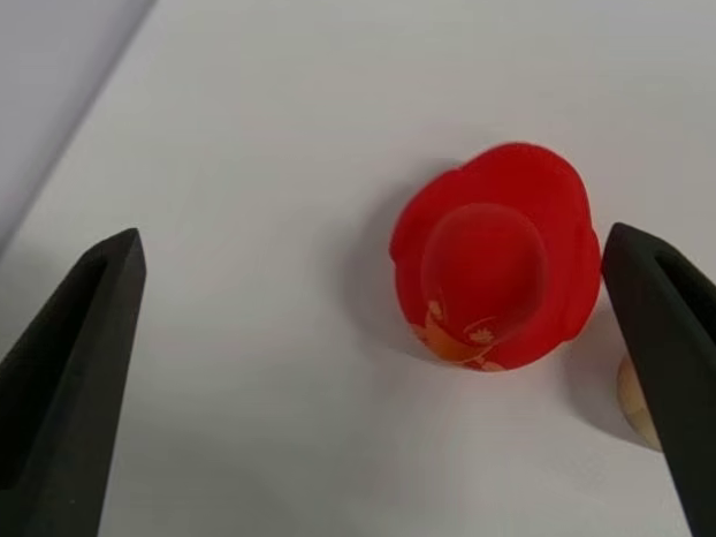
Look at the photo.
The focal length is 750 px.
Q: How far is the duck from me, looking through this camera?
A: 6.0in
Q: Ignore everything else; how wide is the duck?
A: 1.9in
